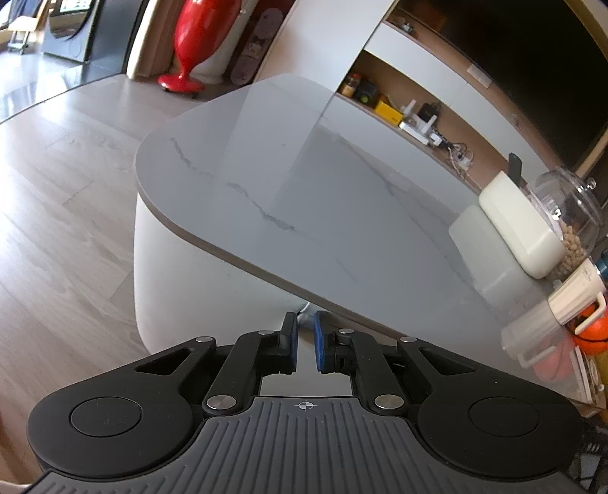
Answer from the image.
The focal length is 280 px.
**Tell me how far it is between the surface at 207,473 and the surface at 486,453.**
5.5 centimetres

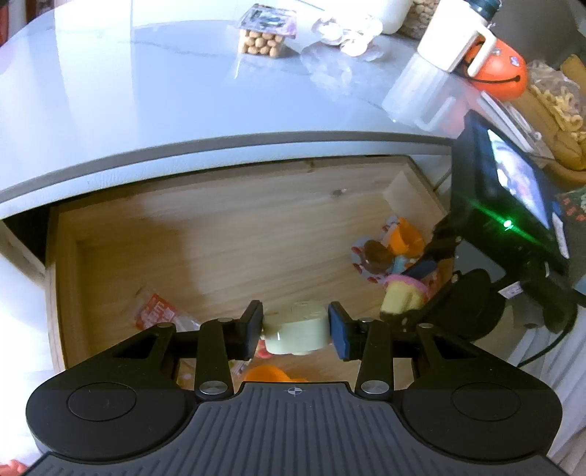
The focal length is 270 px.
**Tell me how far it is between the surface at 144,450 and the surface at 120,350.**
4.4 centimetres

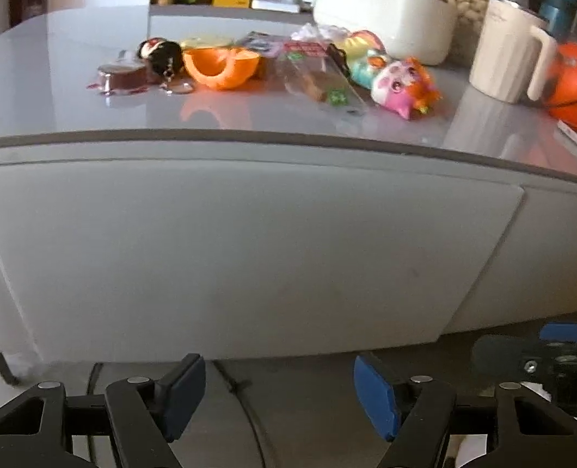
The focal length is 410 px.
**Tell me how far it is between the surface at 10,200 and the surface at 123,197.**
8.6 centimetres

